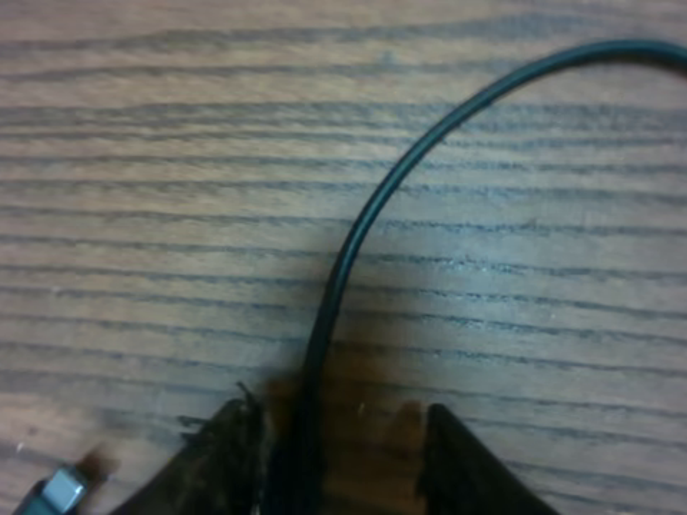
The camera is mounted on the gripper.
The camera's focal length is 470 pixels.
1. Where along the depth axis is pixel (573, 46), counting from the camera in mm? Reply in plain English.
The z-distance from the camera to pixel (573, 46) is 118 millimeters.
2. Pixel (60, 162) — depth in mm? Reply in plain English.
The distance between the camera and pixel (60, 162) comes out to 122 millimeters.
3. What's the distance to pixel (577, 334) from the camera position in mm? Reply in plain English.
In camera coordinates, pixel (577, 334) has a depth of 109 millimeters.
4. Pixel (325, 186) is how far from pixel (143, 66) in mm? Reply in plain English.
distance from pixel (143, 66) to pixel (325, 186) is roughly 60 millimeters
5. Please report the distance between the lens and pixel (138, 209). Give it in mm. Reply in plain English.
Seen from the camera, pixel (138, 209) lies at a depth of 119 millimeters.
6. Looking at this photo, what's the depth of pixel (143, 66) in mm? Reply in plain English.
Judging by eye, pixel (143, 66) is 124 millimeters from the camera.
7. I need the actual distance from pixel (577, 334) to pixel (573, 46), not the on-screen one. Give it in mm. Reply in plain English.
Pixel (577, 334) and pixel (573, 46) are 73 millimeters apart.
